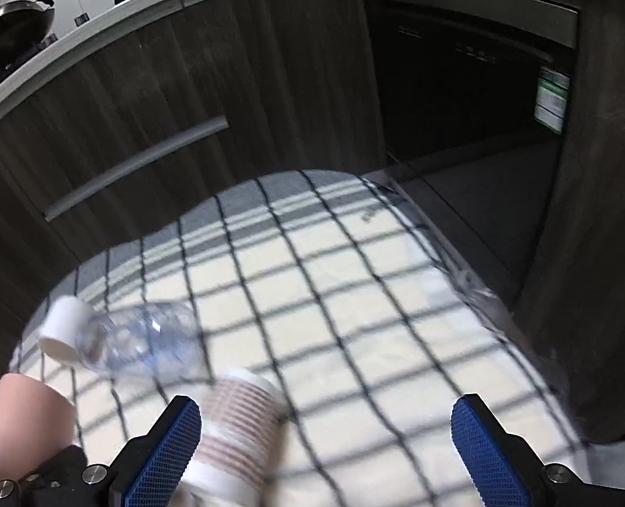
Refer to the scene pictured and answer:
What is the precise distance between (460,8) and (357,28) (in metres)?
0.423

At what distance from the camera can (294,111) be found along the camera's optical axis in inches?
36.22

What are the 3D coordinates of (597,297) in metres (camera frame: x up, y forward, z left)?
(-0.048, 0.398, -0.408)

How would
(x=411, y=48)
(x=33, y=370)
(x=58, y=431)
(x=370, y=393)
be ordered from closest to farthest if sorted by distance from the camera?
(x=58, y=431), (x=370, y=393), (x=33, y=370), (x=411, y=48)

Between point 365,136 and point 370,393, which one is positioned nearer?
point 370,393

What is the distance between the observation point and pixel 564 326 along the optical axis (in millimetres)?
496

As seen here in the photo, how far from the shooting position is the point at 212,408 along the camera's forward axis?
222mm

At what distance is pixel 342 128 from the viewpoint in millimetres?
992

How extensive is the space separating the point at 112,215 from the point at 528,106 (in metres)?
1.022

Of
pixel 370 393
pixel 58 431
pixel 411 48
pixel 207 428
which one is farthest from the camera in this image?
pixel 411 48

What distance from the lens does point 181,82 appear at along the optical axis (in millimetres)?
775

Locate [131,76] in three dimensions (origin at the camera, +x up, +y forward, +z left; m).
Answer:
(0.441, 0.717, 0.433)

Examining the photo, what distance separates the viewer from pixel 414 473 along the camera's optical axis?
210 mm

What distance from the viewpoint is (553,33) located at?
303mm

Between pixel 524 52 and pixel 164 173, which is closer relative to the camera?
pixel 524 52

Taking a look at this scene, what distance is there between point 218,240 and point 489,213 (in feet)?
1.673

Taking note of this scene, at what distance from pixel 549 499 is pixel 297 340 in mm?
268

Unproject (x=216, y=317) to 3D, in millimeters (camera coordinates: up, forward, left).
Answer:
(-63, 352, 97)

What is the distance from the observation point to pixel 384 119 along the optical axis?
95.3cm

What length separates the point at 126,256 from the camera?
1.530 ft

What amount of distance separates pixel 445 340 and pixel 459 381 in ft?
0.128

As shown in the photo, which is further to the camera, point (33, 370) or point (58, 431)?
point (33, 370)

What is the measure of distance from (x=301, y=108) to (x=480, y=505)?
939mm
